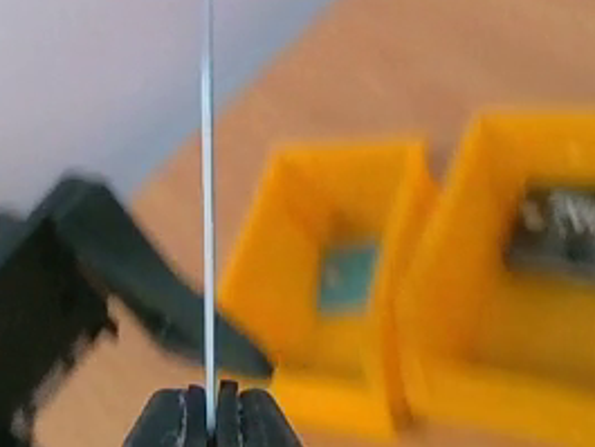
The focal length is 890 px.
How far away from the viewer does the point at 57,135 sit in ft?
2.703

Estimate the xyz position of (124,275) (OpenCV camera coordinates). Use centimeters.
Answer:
(-4.9, 1.5, 25.2)

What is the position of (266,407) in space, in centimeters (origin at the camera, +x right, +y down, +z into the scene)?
(-0.3, 1.7, 8.7)

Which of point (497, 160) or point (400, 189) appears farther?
point (400, 189)

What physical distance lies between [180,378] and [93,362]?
92mm

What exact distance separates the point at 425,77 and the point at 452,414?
0.309 metres

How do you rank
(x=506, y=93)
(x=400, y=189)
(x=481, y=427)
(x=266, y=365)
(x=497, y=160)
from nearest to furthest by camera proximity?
(x=266, y=365), (x=481, y=427), (x=497, y=160), (x=400, y=189), (x=506, y=93)

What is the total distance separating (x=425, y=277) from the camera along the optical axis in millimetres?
512

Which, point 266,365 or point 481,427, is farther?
point 481,427

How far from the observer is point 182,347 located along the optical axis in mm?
273

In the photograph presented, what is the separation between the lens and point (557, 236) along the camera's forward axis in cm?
55.3

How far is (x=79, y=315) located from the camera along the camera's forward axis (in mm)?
290

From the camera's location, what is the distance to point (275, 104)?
2.597 ft

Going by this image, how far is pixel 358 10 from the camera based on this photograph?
81.7 cm

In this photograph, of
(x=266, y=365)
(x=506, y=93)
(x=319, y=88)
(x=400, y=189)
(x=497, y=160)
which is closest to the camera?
(x=266, y=365)

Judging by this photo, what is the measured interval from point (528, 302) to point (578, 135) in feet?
0.342

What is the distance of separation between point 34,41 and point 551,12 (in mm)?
442

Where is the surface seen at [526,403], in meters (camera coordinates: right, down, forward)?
(0.115, 0.090, 0.476)

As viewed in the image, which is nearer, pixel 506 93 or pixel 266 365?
pixel 266 365

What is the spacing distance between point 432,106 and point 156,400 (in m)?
0.629

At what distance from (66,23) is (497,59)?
14.98 inches

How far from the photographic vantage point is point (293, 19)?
0.915 m

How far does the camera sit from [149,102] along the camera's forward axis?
0.863 meters
